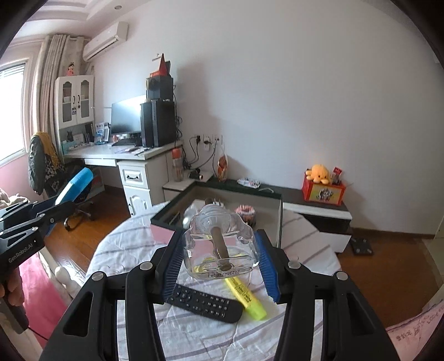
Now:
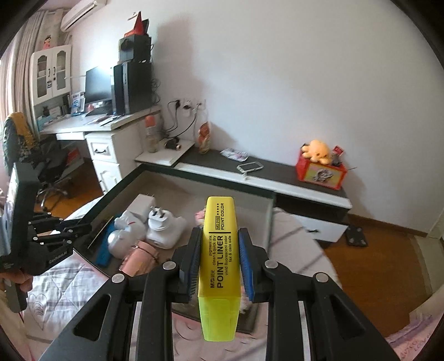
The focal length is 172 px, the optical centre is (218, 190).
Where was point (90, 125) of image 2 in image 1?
[123, 154]
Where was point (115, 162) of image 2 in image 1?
[146, 188]
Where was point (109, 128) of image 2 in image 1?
[142, 158]
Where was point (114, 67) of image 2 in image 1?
[143, 104]
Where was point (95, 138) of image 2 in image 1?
[127, 166]
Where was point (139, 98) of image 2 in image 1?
[165, 133]
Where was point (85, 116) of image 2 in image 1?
[111, 145]
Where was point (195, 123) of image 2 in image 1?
[214, 157]
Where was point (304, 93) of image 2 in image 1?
[304, 125]
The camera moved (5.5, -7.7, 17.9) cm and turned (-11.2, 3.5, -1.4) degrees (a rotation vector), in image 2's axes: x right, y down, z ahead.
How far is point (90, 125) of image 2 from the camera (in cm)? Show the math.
Match in image 1: (123, 154)
Lens distortion: too large to triangulate
Depth by eye ≈ 80.3 cm
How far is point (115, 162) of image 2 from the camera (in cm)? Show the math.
Match in image 1: (146, 188)
Lens distortion: too large to triangulate
Depth by eye ≈ 90.7 cm
